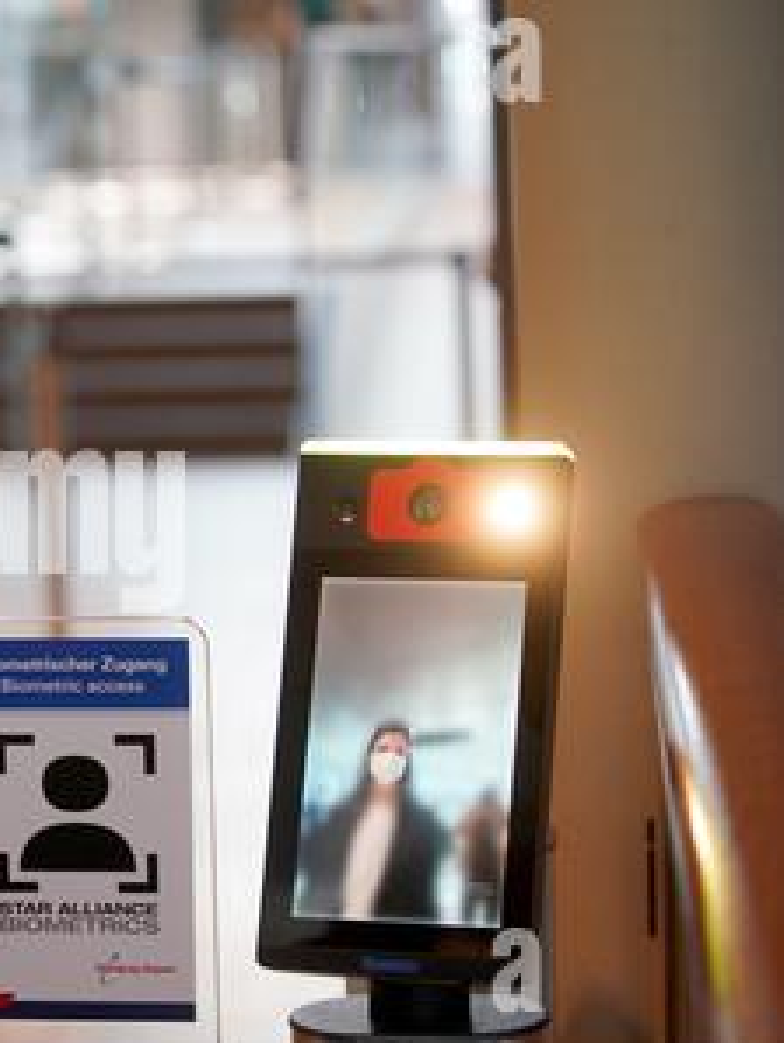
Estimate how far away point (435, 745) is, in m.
2.170
